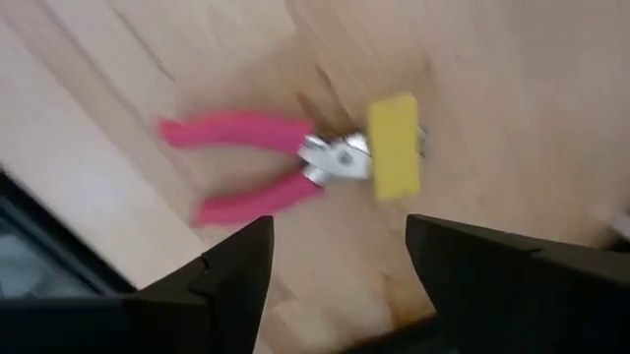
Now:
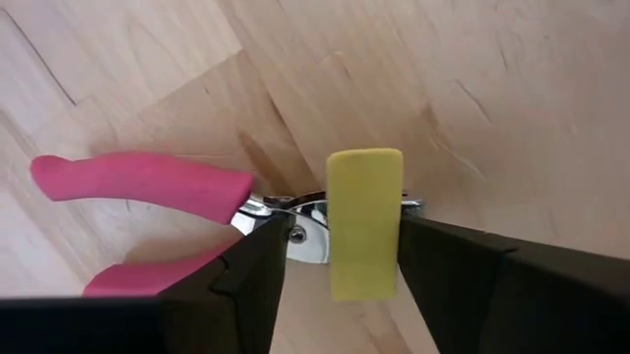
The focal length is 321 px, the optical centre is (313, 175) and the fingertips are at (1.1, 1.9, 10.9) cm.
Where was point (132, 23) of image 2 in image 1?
[217, 17]
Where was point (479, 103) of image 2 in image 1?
[460, 57]
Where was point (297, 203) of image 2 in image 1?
[345, 137]
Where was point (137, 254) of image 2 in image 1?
[218, 189]
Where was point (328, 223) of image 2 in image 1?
[369, 150]
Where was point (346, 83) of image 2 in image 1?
[372, 52]
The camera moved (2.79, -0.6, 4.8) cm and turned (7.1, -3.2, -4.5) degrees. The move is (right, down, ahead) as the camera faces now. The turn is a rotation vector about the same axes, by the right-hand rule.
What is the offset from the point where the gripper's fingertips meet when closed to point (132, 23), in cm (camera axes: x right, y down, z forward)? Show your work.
In image 1: (217, 17)
Lens distortion: small
Without the rotation = (217, 17) rotated by (-7.1, 3.2, 4.5) degrees = (251, 60)
Shift in x = 251 - 132 = 119 px
Pixels from centre = 251 - 313 = -62 px
Depth = (focal length * move right - pixels from centre * move ahead) / shift = (321 * 2.79 - (-62) * 4.8) / 119 = (895.59 - (-297.6)) / 119 = 1193.19 / 119 = 10.0 cm
Right of the camera = (x - centre x) * depth / focal length = (132 - 313) * 10.0 / 321 = -5.6 cm
Down from the camera = (y - centre y) * depth / focal length = (23 - 175) * 10.0 / 321 = -4.7 cm
Offset = (right, down, depth) - fingertips = (-5.6, -4.7, 10.0) - (1.1, 1.9, 10.9) = (-6.7, -6.6, -0.9) cm
Is that point where the fingertips would close? no
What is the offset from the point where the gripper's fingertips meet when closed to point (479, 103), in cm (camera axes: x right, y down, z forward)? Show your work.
In image 1: (460, 57)
Lens distortion: small, but there's too little parallax to triangulate reliably
Estimated depth ≈ 9.9 cm
Right of the camera = (x - centre x) * depth / focal length = (479 - 313) * 9.9 / 321 = 5.1 cm
Down from the camera = (y - centre y) * depth / focal length = (103 - 175) * 9.9 / 321 = -2.2 cm
Offset = (right, down, depth) - fingertips = (5.1, -2.2, 9.9) - (1.1, 1.9, 10.9) = (4.0, -4.1, -1.0) cm
Is that point where the fingertips would close? no
